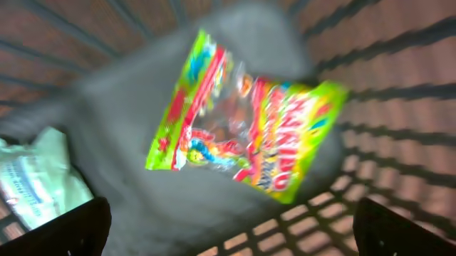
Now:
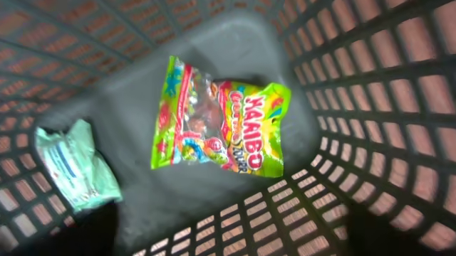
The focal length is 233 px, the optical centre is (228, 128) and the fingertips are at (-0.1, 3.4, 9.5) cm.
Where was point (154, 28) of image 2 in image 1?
[154, 16]
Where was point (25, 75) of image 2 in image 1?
out of view
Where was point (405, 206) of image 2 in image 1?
out of view
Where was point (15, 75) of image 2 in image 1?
out of view
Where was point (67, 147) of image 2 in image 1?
[31, 164]
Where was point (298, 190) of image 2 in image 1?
[323, 220]
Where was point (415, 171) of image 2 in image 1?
out of view
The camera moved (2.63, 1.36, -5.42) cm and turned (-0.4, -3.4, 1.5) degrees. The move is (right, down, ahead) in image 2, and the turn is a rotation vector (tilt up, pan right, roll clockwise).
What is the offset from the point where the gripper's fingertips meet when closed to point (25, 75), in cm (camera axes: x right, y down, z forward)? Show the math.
In image 1: out of view, so can't triangulate
Estimated depth ≈ 20.9 cm
Right of the camera ≈ -18.6 cm
Down from the camera ≈ -4.9 cm
From the fingertips = (right, down, depth) - fingertips = (-18.6, -4.9, 20.9) - (-0.1, 3.4, 9.5) = (-18.5, -8.3, 11.4) cm
Between the fingers? no
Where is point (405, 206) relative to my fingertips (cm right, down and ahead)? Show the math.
In image 1: out of view, so can't triangulate
Estimated depth ≈ 17.6 cm
Right of the camera ≈ 13.6 cm
Down from the camera ≈ 6.0 cm
From the fingertips = (right, down, depth) - fingertips = (13.6, 6.0, 17.6) - (-0.1, 3.4, 9.5) = (13.7, 2.6, 8.1) cm
Between the fingers? no
